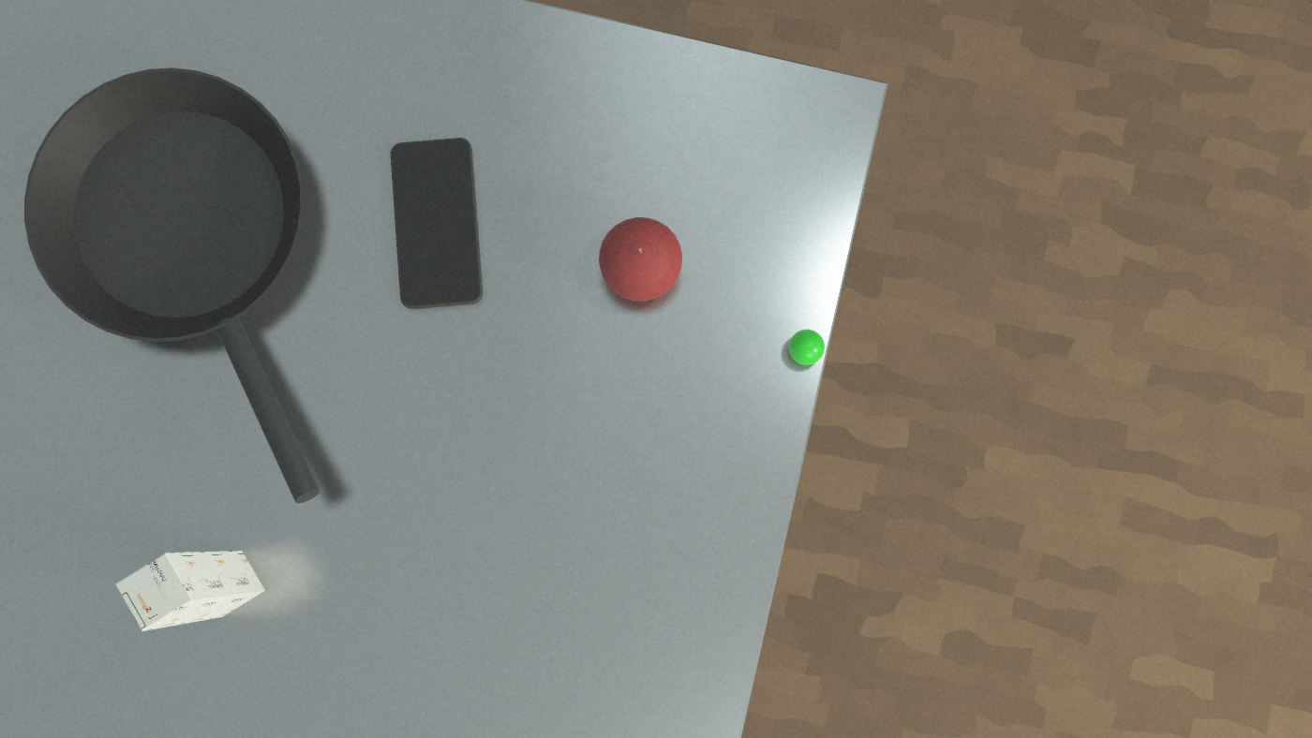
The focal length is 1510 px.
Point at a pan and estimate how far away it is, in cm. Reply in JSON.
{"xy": [171, 221], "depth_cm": 133.8}
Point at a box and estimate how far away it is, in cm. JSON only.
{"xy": [188, 587], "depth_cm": 110.7}
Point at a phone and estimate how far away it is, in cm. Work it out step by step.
Position in the image: (436, 223)
Edge pixels: (430, 140), (442, 307)
Size in pixels = sqrt((442 - 430)**2 + (307 - 140)**2) = 167 px
True size ~ 15.0 cm
Depth = focal length * true size / size in pixels = 1510 * 15.0 / 167 = 135.6 cm
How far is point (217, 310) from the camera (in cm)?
132.5
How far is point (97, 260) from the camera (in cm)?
133.4
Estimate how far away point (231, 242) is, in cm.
133.6
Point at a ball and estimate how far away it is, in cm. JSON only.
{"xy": [806, 346], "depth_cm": 130.1}
